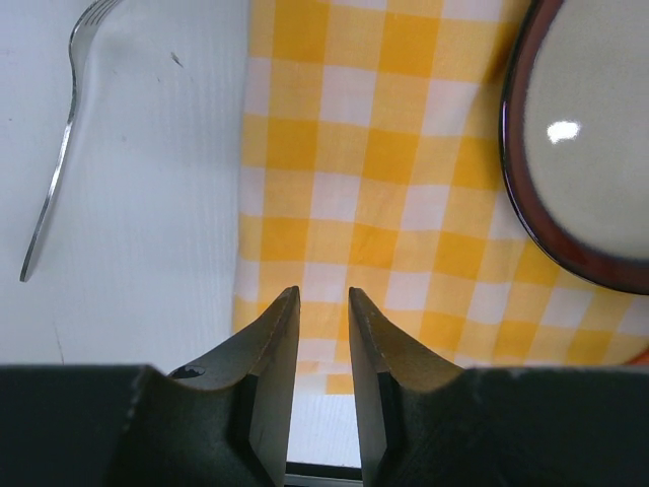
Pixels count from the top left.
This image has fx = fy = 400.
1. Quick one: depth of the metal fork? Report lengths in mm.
209
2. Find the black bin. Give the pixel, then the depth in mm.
Not found
